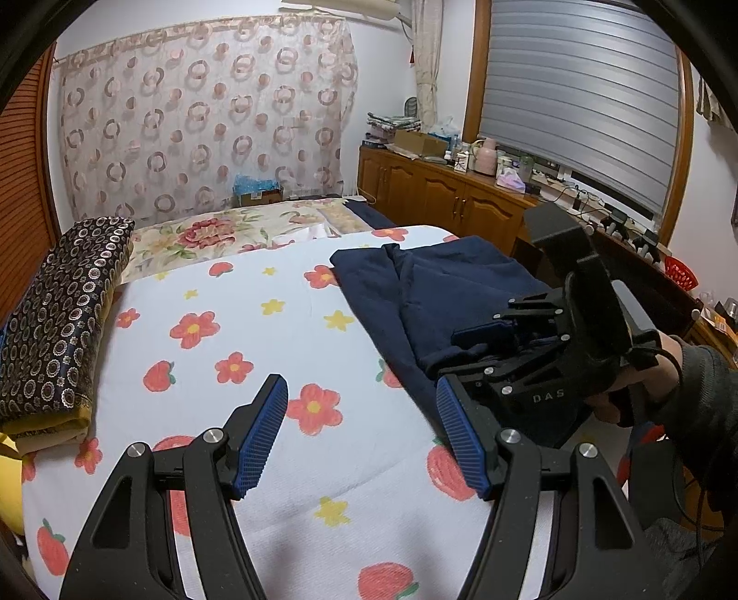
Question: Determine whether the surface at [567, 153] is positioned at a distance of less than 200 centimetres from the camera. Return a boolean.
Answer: True

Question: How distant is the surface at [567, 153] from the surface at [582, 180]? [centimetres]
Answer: 17.0 centimetres.

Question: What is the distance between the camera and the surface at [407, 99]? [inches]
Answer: 71.7 inches.

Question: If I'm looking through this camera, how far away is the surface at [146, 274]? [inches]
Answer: 30.0 inches.

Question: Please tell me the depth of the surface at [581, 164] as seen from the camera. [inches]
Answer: 40.8 inches.

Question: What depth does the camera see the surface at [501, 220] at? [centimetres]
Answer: 119.3 centimetres.

